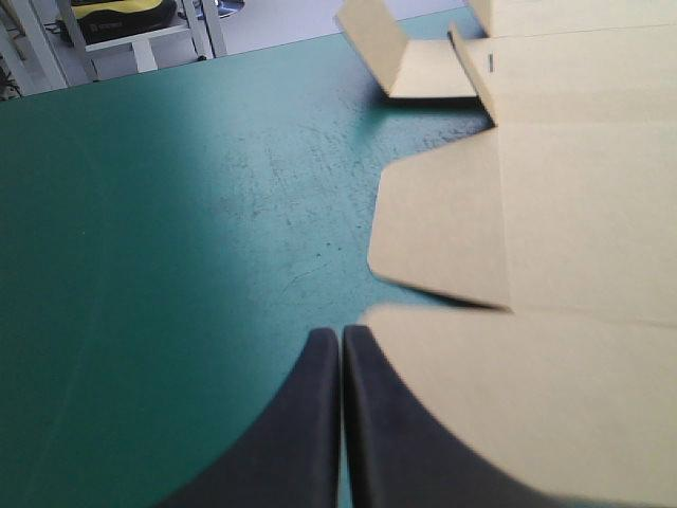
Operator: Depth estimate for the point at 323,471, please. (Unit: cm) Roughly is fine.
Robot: 7 cm
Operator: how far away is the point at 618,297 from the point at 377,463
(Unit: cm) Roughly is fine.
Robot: 31 cm
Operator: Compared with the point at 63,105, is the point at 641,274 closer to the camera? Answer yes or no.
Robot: Yes
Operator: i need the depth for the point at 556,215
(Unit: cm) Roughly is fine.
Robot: 39 cm
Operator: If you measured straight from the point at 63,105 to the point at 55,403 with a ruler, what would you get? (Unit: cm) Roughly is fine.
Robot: 45 cm
